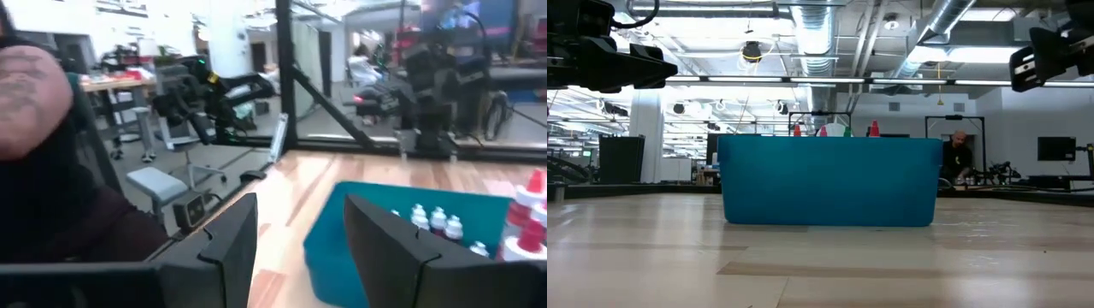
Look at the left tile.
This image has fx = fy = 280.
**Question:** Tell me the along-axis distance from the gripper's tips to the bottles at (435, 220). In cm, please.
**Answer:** 21.9 centimetres

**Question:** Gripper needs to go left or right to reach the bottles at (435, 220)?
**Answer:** right

